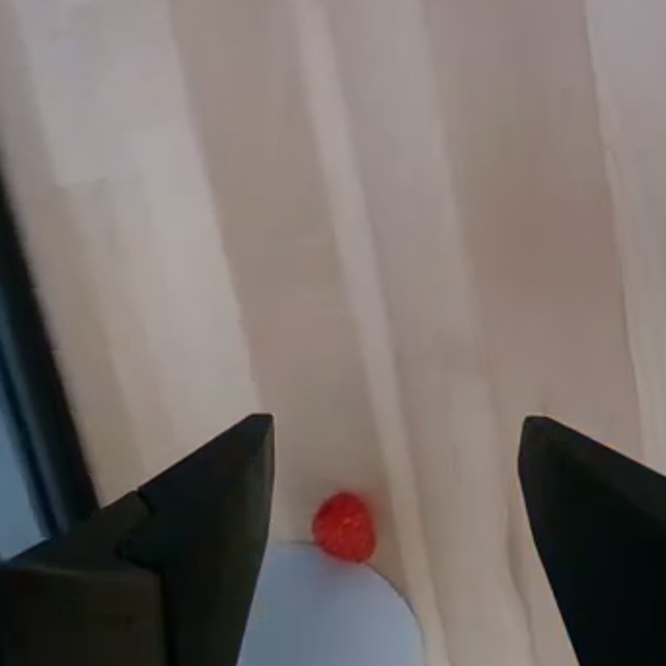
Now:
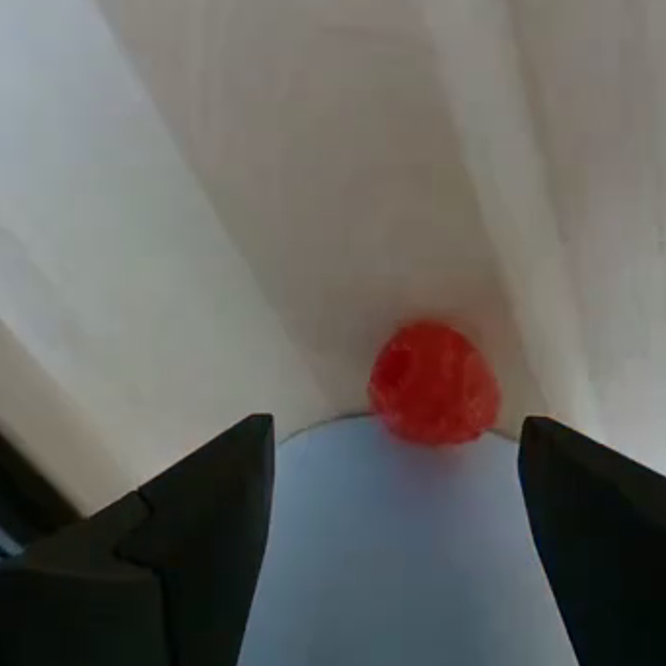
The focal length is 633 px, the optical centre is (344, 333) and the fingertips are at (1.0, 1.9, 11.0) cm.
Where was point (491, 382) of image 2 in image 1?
[372, 536]
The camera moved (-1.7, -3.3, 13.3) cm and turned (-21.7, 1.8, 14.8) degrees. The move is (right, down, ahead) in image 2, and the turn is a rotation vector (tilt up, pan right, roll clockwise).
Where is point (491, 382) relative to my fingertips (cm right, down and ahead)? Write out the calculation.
In image 1: (372, 536)
Lens distortion: small
Without the rotation = (372, 536) rotated by (21.7, -1.8, -14.8) degrees = (370, 281)
Shift in x = 370 − 491 = -121 px
Pixels from centre = 370 − 344 = 26 px
Depth = (focal length × move right − pixels from centre × move ahead) / shift = (633 × (-1.7) − 26 × 13.3) / (-121) = (-1076.1 − 345.8) / (-121) = -1421.9 / (-121) = 11.8 cm
Right of the camera = (x − centre x) × depth / focal length = (491 − 344) × 11.8 / 633 = 2.7 cm
Down from the camera = (y − centre y) × depth / focal length = (382 − 333) × 11.8 / 633 = 0.9 cm
Offset = (right, down, depth) − fingertips = (2.7, 0.9, 11.8) − (1.0, 1.9, 11.0) = (1.7, -1.0, 0.8) cm
Between the fingers? maybe
